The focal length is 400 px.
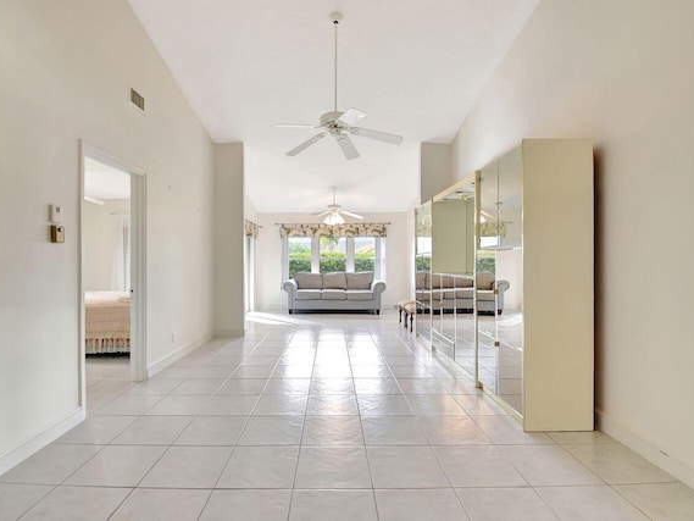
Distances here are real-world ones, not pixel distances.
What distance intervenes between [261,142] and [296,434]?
4389mm

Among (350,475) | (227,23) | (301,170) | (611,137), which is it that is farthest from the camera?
(301,170)

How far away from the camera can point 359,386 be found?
3556 mm

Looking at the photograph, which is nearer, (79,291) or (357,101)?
(79,291)

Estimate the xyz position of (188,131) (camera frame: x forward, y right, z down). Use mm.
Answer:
(4836, -1913, -1558)

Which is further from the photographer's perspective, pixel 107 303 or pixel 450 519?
pixel 107 303

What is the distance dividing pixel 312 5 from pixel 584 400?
3.60 meters

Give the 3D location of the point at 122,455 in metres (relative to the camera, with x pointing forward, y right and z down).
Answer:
(2.28, -1.28, 1.11)

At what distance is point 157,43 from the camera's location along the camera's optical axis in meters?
3.85

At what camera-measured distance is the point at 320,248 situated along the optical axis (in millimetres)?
9964

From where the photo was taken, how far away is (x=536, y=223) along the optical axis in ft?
8.73

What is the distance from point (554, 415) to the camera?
8.65 feet

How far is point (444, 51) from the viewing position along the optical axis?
4023mm

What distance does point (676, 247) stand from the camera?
2.09m

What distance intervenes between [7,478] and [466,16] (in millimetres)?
4532

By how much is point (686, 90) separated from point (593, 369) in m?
1.67

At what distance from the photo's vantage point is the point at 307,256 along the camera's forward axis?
9933 mm

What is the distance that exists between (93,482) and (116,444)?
43 centimetres

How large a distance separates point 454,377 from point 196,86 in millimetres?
4144

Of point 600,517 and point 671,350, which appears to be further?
point 671,350

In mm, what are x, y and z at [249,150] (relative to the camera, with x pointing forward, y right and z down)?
(6143, -1492, -1675)

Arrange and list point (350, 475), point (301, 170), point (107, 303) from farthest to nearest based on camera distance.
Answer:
point (301, 170)
point (107, 303)
point (350, 475)

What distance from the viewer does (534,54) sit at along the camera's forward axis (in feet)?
11.5
